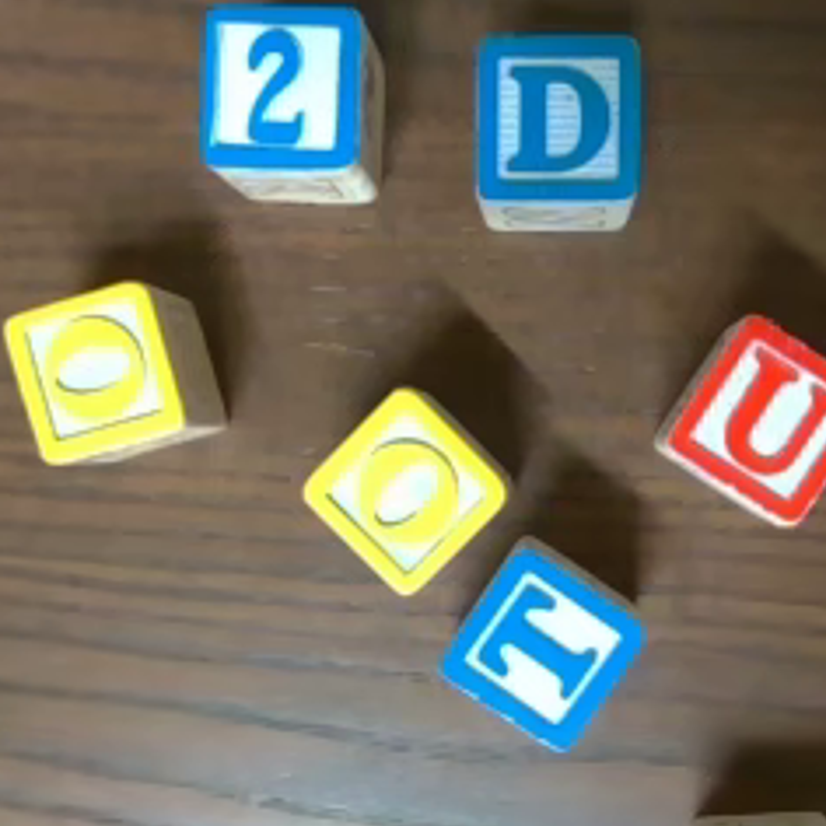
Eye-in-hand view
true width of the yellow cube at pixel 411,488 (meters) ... 0.03
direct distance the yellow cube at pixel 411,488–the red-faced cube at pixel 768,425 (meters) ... 0.07
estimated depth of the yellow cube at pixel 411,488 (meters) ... 0.22
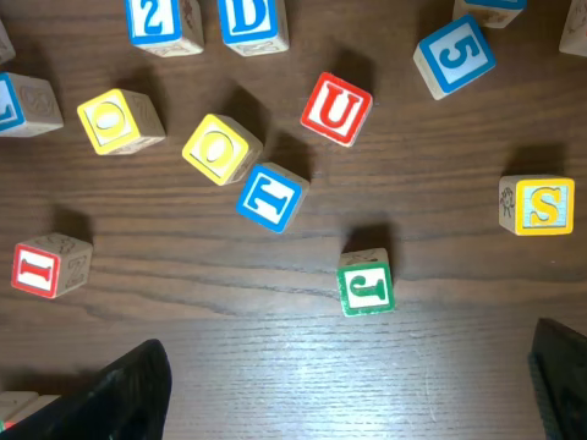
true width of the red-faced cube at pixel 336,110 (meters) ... 0.03
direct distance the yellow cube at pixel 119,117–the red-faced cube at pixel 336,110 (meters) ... 0.12
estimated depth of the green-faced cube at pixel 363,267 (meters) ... 0.22
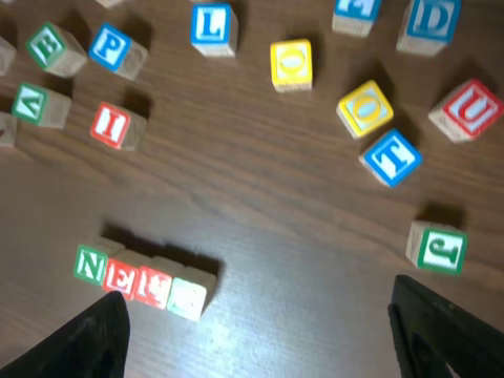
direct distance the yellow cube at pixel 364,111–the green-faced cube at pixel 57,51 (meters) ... 0.26
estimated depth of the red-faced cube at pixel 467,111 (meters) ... 0.23
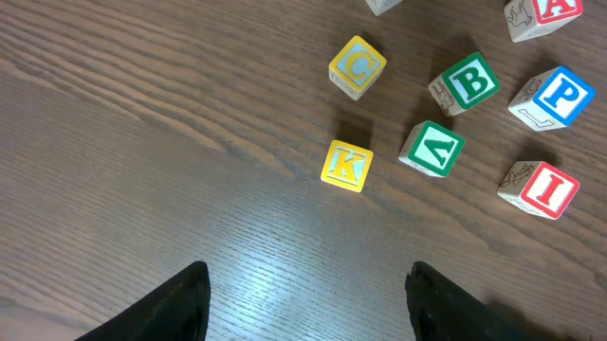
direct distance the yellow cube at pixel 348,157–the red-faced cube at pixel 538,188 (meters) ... 0.13
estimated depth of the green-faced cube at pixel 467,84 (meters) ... 0.21
